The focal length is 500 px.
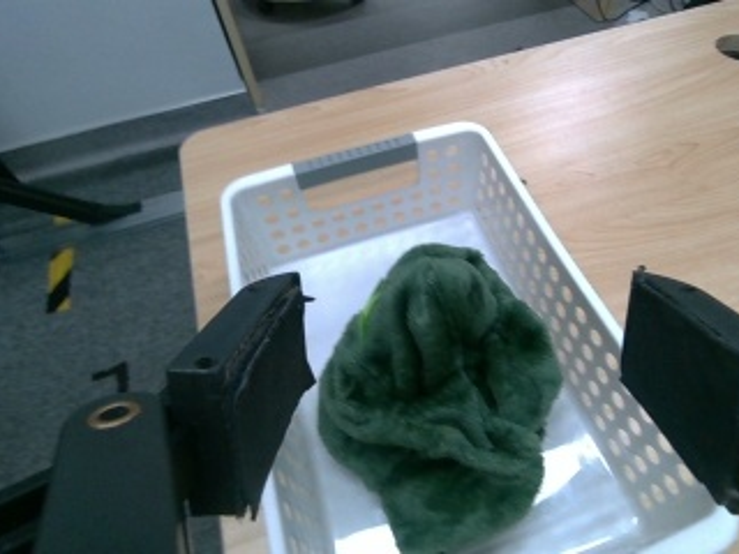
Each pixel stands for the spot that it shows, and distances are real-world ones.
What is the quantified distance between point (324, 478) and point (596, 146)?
1.094 feet

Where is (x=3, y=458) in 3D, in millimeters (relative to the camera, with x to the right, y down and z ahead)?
(-648, 323, 948)

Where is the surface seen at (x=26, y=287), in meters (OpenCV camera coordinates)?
(-0.753, 0.023, 1.171)

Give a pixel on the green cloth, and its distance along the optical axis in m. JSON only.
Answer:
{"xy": [439, 405], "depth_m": 0.215}

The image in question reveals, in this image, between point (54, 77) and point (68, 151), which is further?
point (68, 151)

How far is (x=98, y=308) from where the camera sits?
1.11 metres

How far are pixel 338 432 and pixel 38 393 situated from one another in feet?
3.24

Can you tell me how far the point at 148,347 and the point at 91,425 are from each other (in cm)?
106.0

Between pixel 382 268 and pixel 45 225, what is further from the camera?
pixel 45 225

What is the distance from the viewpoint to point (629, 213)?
0.36 m

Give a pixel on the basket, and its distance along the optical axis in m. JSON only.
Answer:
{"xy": [352, 158], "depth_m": 0.315}

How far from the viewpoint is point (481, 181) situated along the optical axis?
0.34 meters

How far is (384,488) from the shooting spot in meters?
0.24

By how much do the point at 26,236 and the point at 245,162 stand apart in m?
1.08

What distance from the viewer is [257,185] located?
1.021ft

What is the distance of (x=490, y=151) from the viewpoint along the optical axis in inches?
12.19

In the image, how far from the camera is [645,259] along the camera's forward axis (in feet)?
1.10

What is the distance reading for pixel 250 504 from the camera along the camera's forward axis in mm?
75
